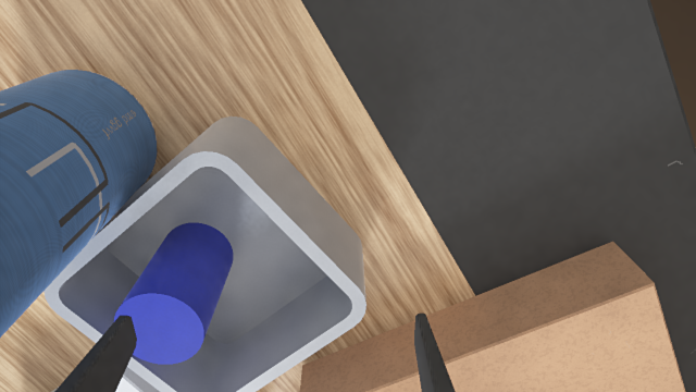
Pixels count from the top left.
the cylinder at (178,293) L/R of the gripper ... Left.
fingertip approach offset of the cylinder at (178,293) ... 1.4 cm.
